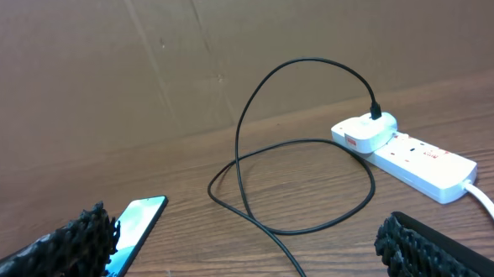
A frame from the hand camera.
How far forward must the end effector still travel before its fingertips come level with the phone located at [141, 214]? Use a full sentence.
The along-axis distance from the fingertips to the phone located at [141, 214] works out to 0.261 m.
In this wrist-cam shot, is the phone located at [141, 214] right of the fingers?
No.
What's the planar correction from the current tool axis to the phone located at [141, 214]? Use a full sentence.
The alignment correction needed for the phone located at [141, 214] in the gripper's own frame is 0.180 m to the left and 0.238 m down.
